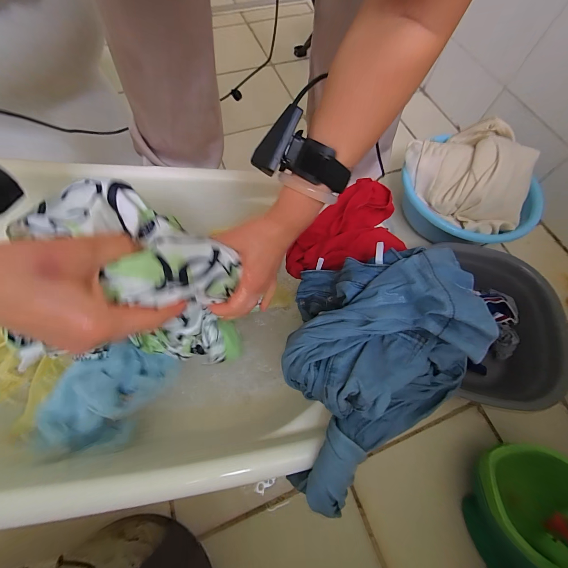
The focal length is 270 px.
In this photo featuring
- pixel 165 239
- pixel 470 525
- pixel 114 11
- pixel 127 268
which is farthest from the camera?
pixel 470 525

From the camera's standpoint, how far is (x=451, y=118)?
0.858 meters

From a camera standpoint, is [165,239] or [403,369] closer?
[165,239]

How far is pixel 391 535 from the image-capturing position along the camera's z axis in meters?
0.462

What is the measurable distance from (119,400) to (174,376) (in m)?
0.084

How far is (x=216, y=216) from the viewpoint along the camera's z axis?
0.470 m

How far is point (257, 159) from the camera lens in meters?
0.295

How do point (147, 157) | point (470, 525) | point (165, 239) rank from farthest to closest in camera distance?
point (147, 157) > point (470, 525) > point (165, 239)

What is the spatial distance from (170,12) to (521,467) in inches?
35.99

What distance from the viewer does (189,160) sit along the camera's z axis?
62.9 centimetres

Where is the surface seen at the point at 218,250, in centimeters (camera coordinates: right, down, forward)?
(-6.6, -3.4, 27.3)

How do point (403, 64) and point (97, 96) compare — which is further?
point (97, 96)

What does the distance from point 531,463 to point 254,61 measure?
150.6cm

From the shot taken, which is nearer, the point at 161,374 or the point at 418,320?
the point at 418,320

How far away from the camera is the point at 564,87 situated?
614 millimetres

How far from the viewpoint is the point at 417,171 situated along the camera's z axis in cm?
61.1

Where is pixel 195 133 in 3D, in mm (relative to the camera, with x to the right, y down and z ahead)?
(-188, -318, 568)

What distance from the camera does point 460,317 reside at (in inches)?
9.86

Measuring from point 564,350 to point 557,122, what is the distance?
54.9 cm

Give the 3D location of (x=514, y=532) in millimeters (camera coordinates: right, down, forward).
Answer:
(328, 354, 383)

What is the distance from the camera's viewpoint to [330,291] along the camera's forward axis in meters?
0.385

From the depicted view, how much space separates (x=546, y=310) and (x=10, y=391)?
98.3cm

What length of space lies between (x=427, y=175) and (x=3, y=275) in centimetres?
69.6
